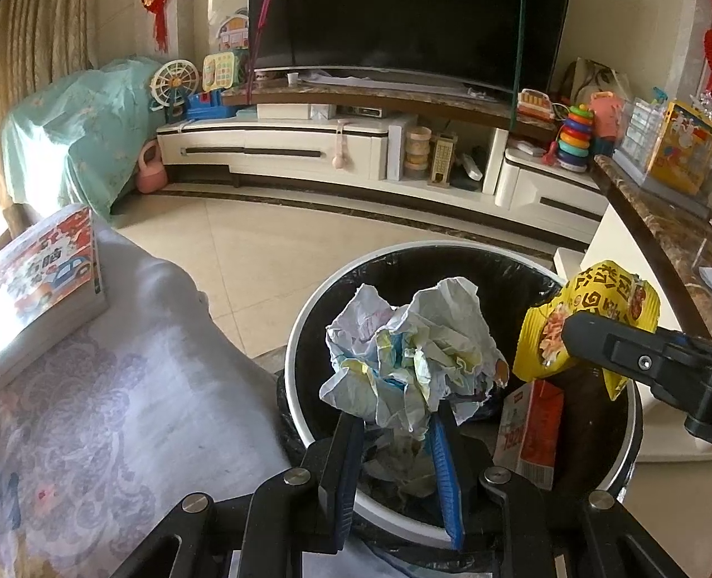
The camera is separated from the surface at (x=647, y=251) by 45.1 cm.
Relative to the surface at (x=227, y=528), the surface at (x=280, y=463) is further back by 8.4 cm.
Relative to the camera, the surface at (x=178, y=195) sits at a depth of 139.6 cm.
As far as I can tell, the surface at (x=406, y=359) is 10.2 cm from the camera.
The distance from the camera to the surface at (x=302, y=72) is 118.5 cm.
The surface at (x=146, y=203) lies at roughly 137.1 cm from the camera.
The Euclidean distance from the surface at (x=227, y=528) to the surface at (x=280, y=463) measures 8.9 cm.
The real-world distance between the surface at (x=178, y=195) and the surface at (x=302, y=72) is approximately 75.7 cm.
